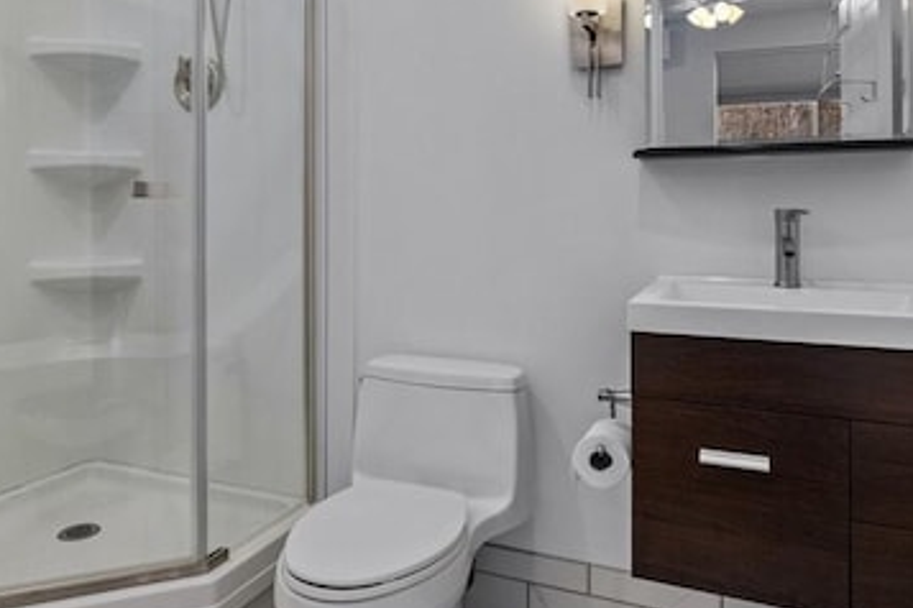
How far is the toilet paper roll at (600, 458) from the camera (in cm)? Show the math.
Endpoints: (603, 418), (602, 490)
Real span ~ 15.3 cm
Span in the image = sqrt((603 - 602)**2 + (490 - 418)**2) = 72 px
Focal length ~ 780 px
Distance from the camera = focal length * real span / span in the image = 780 * 15.3 / 72 = 165.8 cm
